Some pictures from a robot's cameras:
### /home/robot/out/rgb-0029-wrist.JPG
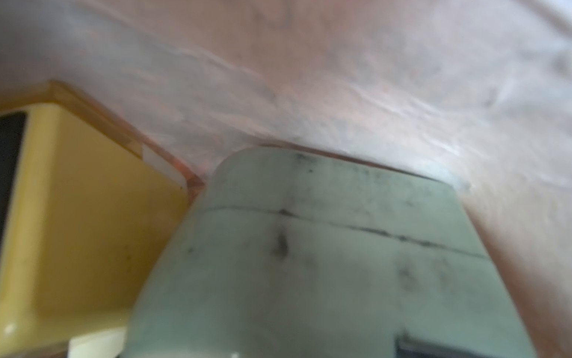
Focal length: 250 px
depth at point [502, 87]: 5.1 centimeters
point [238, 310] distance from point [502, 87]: 7.8 centimeters
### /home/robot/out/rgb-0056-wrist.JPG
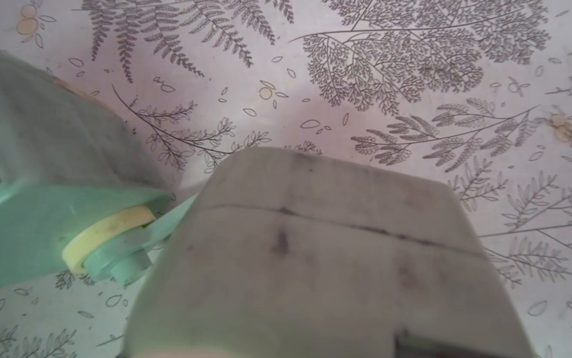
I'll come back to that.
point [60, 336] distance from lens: 14.3 centimeters
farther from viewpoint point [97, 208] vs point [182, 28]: Point [182, 28]
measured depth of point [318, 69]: 14.9 centimeters
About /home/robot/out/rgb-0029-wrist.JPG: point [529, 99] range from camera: 5.0 centimeters
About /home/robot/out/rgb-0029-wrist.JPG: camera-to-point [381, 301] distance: 6.6 centimeters
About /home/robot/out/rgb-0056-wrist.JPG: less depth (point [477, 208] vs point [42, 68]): Point [477, 208]
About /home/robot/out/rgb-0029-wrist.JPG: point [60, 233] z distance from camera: 7.7 centimeters
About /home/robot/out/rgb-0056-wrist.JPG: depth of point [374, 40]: 14.8 centimeters
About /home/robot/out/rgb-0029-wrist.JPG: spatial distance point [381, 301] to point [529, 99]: 5.7 centimeters
